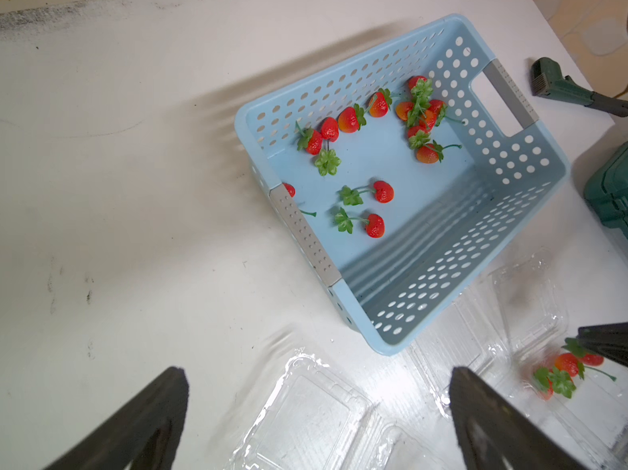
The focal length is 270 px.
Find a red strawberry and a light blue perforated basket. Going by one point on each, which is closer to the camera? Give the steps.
Red strawberry: at (329, 128), depth ≈ 29.8 cm
Light blue perforated basket: at (465, 202), depth ≈ 34.3 cm
Comparison: 29.8 < 34.3
Closer: red strawberry
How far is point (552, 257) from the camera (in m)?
0.362
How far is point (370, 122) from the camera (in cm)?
33.4
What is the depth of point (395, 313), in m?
0.238
